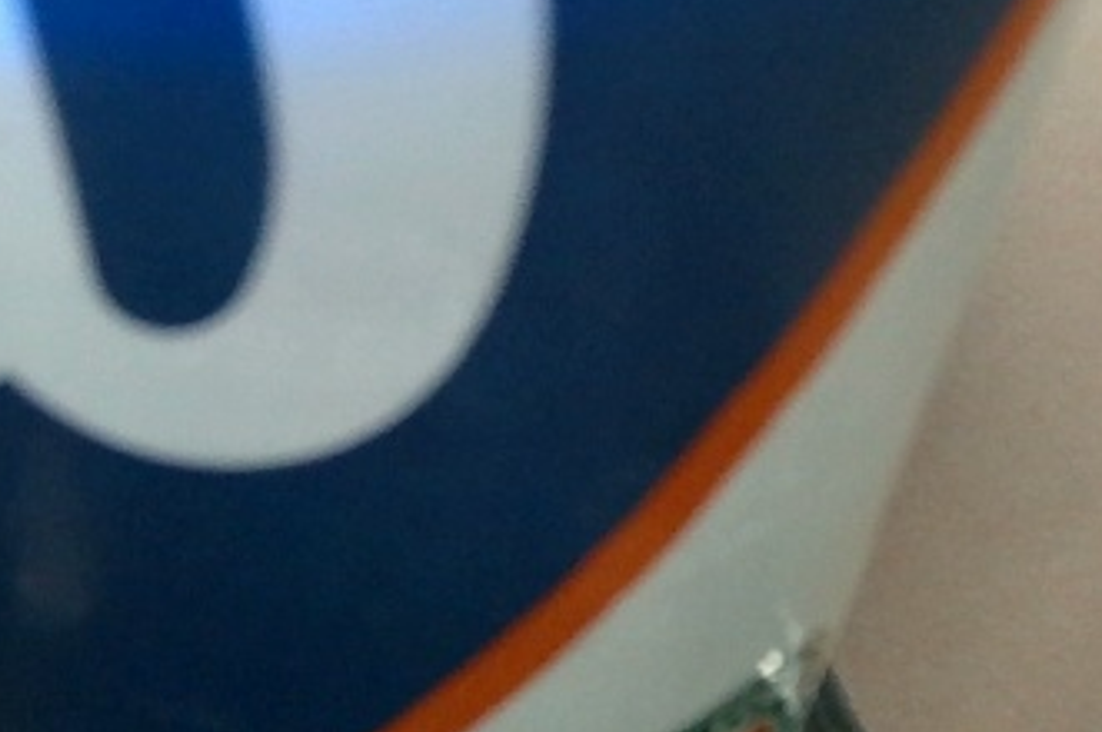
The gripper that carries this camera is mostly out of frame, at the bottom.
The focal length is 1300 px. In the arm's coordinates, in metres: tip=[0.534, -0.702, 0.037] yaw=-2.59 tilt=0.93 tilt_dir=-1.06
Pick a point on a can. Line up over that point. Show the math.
Can: pixel (417, 84)
Where the gripper would land: (408, 714)
Error right in the image ≈ 0.002 m
Error up in the image ≈ -0.013 m, ignoring height (the point only appears above the landing spot because of the viewpoint)
Image right, in the arm's axes = (cos(yaw), sin(yaw)) = (cos(-2.59), sin(-2.59)) = (-0.852, -0.524)
Image up, in the arm's axes = (-sin(yaw), cos(yaw)) = (0.524, -0.852)
Move = error right · image right + error up · image up = 0.002 · (-0.852, -0.524) + (-0.013) · (0.524, -0.852) = (-0.009, 0.010) m
Target = tip + move = (0.534, -0.702) + (-0.009, 0.010) = (0.525, -0.692) m
Distance to move = √((-0.009)² + 0.010²) = 0.013 m
Lined up before the move (within 0.02 m)? 0.013 < 0.02, so yes
